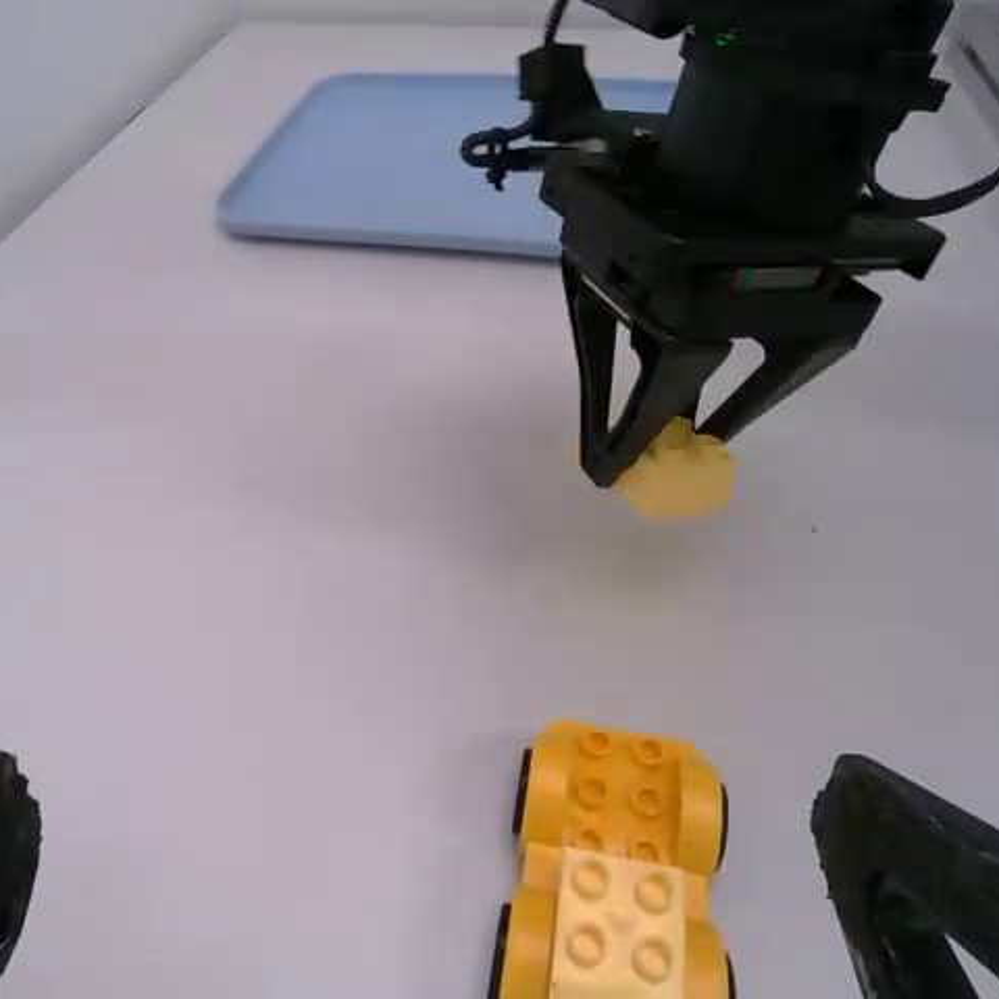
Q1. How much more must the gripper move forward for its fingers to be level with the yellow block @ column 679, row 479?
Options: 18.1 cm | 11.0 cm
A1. 18.1 cm

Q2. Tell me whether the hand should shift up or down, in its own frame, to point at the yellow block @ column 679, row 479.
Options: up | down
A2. down

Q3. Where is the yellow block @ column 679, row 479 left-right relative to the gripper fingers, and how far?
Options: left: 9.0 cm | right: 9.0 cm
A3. right: 9.0 cm

